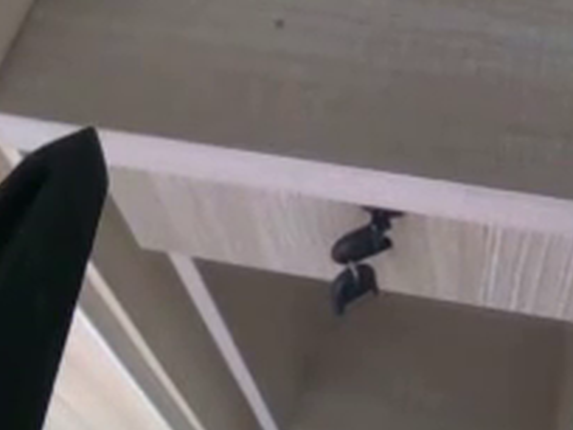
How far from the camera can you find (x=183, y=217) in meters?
0.487

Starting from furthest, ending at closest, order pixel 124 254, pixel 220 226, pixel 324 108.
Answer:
pixel 124 254 > pixel 220 226 > pixel 324 108

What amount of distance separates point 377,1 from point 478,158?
9.7 centimetres

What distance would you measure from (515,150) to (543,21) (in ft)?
0.240

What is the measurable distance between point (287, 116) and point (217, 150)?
0.109 ft

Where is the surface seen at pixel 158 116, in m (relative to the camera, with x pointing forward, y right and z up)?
(0.399, -0.054, 0.042)

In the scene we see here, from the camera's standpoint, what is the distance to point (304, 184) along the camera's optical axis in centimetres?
39.2

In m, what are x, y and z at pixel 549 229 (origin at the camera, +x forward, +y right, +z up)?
(0.374, 0.110, -0.006)

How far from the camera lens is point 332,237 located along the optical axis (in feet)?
1.514

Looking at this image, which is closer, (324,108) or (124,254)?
(324,108)

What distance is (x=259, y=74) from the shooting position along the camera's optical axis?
1.329ft

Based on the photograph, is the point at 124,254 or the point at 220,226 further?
the point at 124,254

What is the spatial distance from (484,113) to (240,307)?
35.6 cm

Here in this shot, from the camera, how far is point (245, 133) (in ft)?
1.280

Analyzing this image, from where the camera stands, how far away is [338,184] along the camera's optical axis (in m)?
0.386

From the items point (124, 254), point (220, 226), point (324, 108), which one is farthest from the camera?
point (124, 254)

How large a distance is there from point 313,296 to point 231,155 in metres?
0.557

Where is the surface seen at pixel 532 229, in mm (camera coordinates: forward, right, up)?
(377, 104, -6)

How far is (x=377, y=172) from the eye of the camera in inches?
14.74

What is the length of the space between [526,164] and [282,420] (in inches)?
23.11

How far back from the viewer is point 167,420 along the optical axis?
75.0 centimetres

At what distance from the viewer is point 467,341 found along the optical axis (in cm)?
94.7
